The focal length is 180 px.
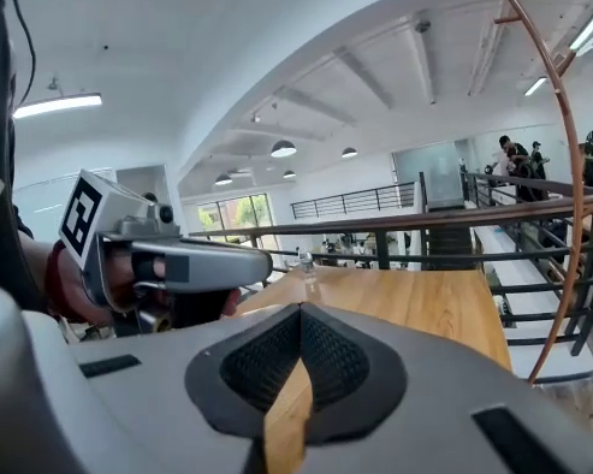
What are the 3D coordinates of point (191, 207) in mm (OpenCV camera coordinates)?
(-3137, -828, 4972)

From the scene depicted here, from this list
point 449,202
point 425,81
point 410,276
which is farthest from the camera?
point 449,202

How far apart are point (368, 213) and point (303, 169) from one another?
2.962 meters

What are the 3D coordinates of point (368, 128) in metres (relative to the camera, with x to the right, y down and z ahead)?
(2.260, -3.382, 4.815)

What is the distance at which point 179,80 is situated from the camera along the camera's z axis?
190.1cm

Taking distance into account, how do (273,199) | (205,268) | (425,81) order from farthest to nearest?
(273,199)
(425,81)
(205,268)

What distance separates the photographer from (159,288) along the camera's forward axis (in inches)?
4.22

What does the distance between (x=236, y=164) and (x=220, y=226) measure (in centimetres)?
215.8

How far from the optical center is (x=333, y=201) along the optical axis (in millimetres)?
6229

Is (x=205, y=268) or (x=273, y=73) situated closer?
(x=205, y=268)

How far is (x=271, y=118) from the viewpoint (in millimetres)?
3796

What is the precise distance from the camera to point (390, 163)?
483.9 centimetres

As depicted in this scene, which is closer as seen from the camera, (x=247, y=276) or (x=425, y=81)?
(x=247, y=276)

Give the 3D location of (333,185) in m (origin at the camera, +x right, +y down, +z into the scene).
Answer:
(1.308, -1.786, 6.085)

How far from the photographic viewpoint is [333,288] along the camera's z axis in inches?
31.61

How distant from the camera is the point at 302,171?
6678mm

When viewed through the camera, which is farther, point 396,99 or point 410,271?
point 396,99

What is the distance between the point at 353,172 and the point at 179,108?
199.46 inches

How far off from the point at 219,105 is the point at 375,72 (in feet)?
11.503

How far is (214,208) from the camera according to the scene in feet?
18.756

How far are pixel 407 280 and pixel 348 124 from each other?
5.405 m

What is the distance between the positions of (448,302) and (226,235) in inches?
80.83

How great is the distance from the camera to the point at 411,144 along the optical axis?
4.358 meters
